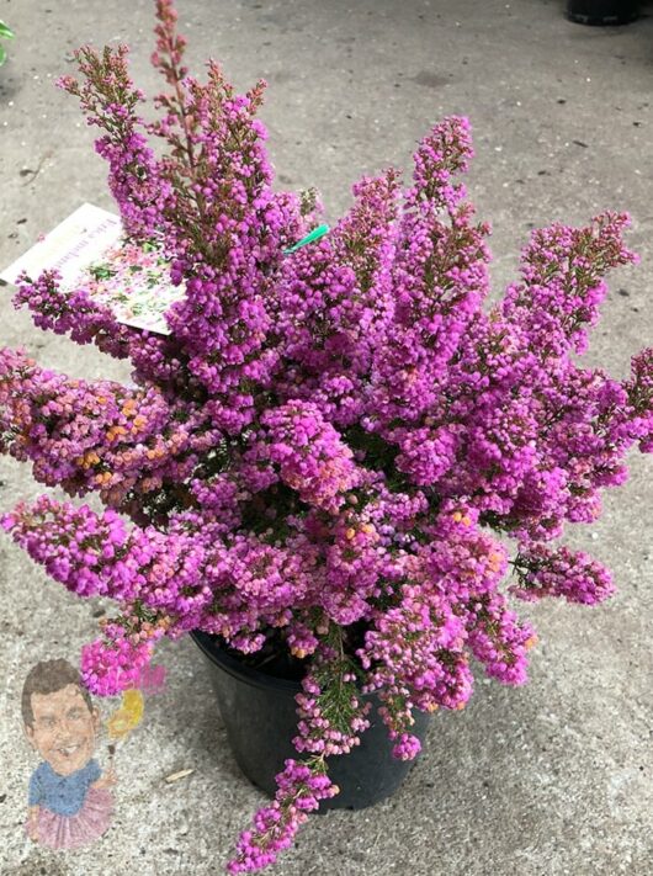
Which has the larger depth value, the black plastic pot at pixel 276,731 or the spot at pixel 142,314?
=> The black plastic pot at pixel 276,731 lies farther out.
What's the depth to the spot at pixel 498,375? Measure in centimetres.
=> It's 73.1 centimetres away.
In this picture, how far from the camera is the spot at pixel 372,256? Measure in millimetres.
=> The spot at pixel 372,256 sits about 739 millimetres away.
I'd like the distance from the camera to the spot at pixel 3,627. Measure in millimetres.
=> That's 1100 millimetres.
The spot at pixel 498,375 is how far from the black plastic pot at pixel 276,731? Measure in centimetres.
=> I'd say 31.8 centimetres.
